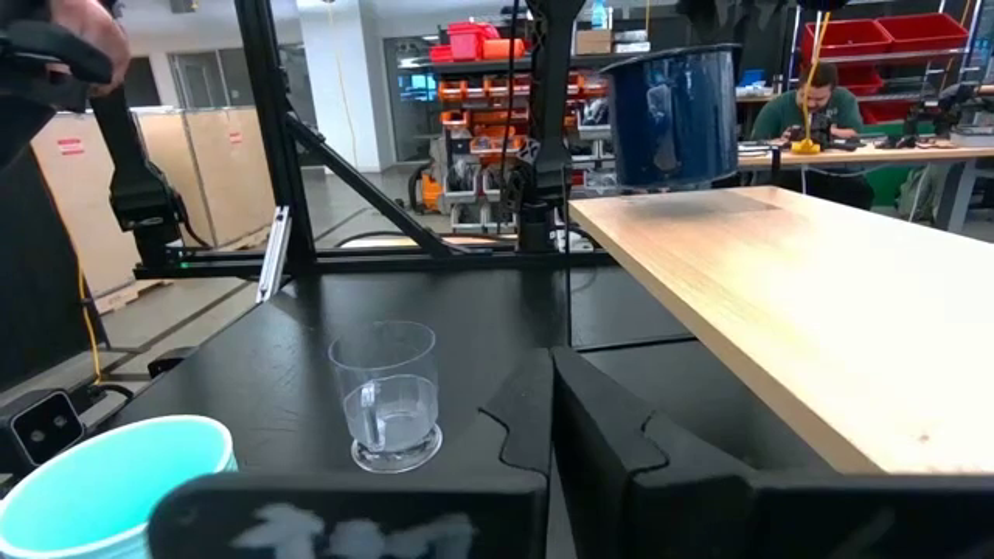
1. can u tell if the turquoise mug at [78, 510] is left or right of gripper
Left, I think.
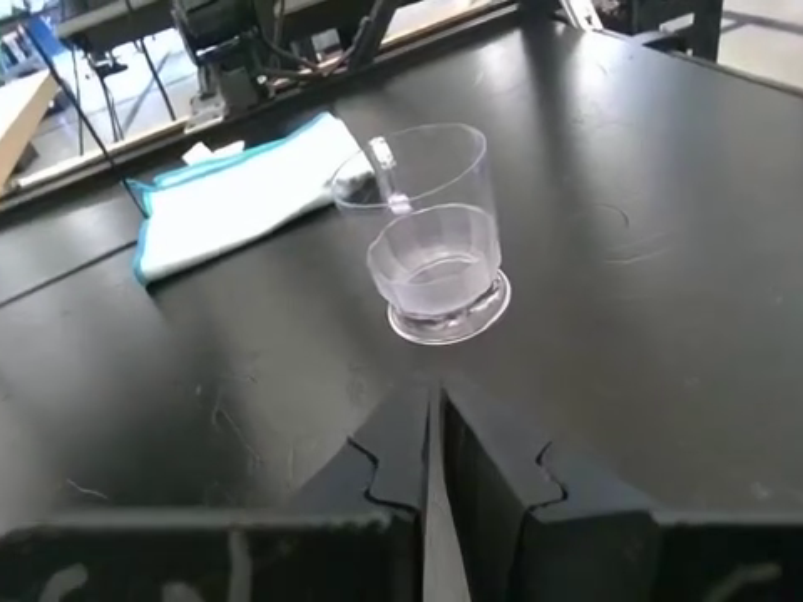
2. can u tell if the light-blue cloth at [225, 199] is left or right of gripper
Left, I think.
